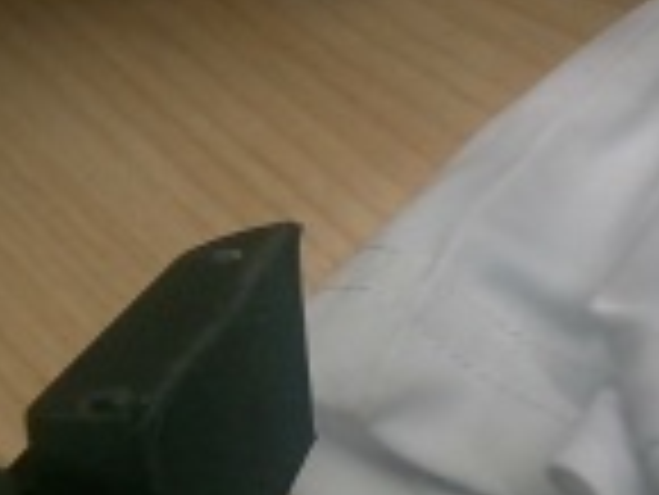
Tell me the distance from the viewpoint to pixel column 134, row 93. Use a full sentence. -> The range from the camera to pixel column 134, row 93 is 162 mm.
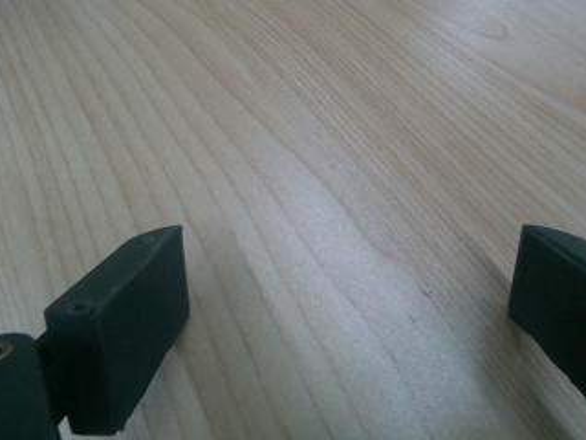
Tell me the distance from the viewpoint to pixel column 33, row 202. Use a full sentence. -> The range from the camera to pixel column 33, row 202 is 120 mm.
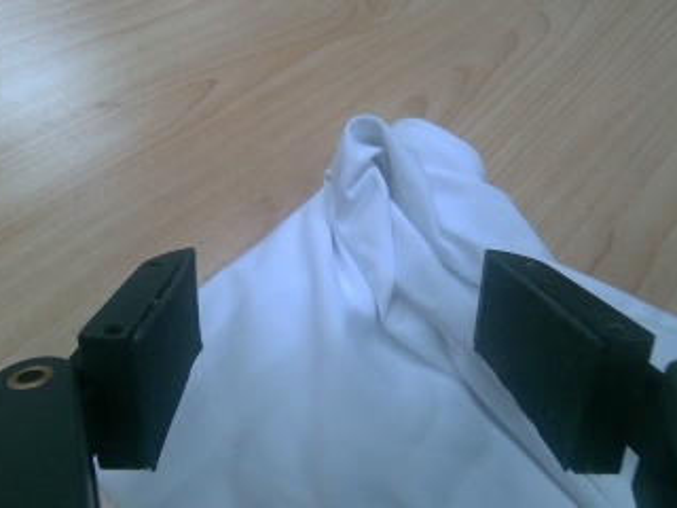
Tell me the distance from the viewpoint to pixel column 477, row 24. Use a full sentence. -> The range from the camera to pixel column 477, row 24 is 247 mm.
